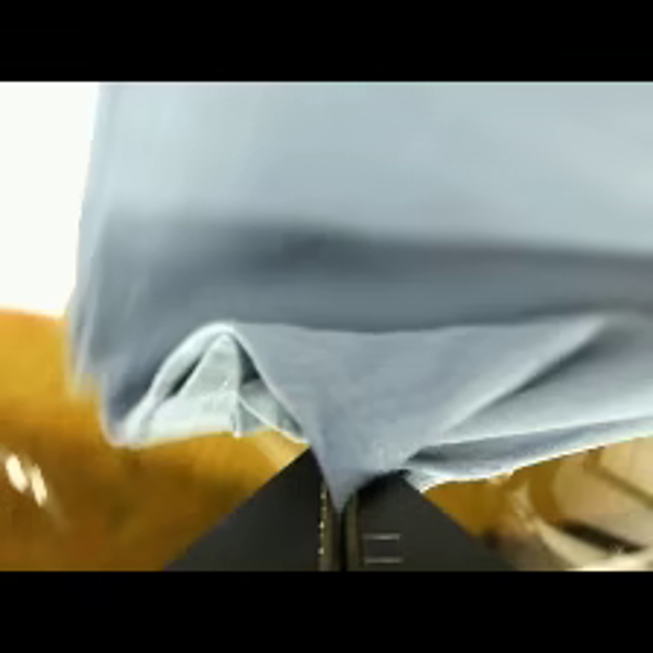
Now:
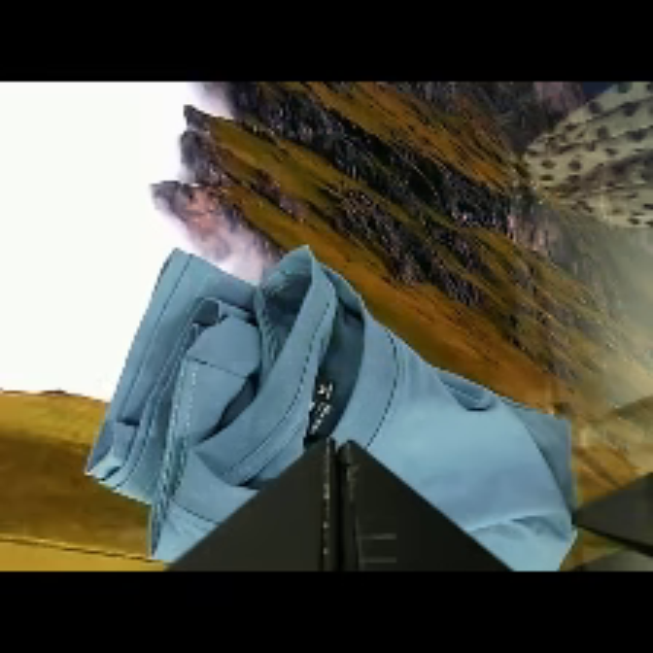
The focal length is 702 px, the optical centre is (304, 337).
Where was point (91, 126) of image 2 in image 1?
out of view
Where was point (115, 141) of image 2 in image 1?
out of view
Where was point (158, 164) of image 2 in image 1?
out of view
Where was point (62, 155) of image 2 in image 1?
out of view
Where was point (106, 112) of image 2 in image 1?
out of view
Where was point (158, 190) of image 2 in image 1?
out of view
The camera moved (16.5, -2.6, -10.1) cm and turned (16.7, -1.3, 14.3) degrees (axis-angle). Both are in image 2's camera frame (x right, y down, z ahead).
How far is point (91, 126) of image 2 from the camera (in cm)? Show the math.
In image 1: out of view, so can't triangulate
Depth ≈ 39.2 cm
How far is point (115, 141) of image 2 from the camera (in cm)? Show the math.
In image 1: out of view, so can't triangulate
Depth ≈ 39.7 cm
